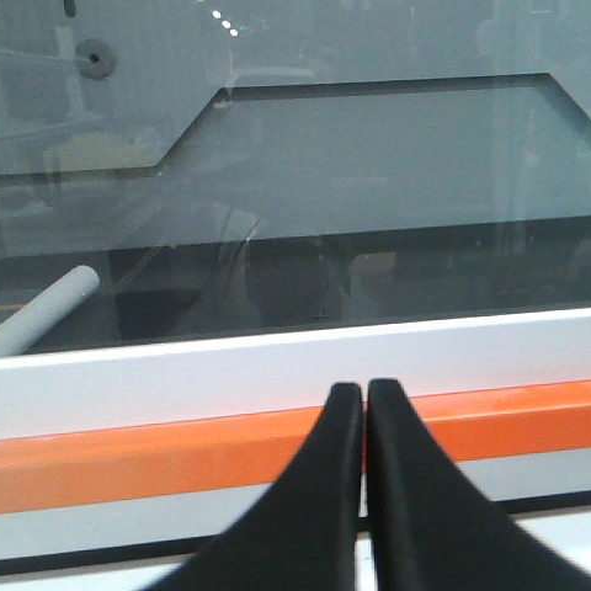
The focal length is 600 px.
<question>How far do the arm's fingertips sit from the orange bar near (133,462) (inches)? A rough figure will do.</question>
<answer>7</answer>
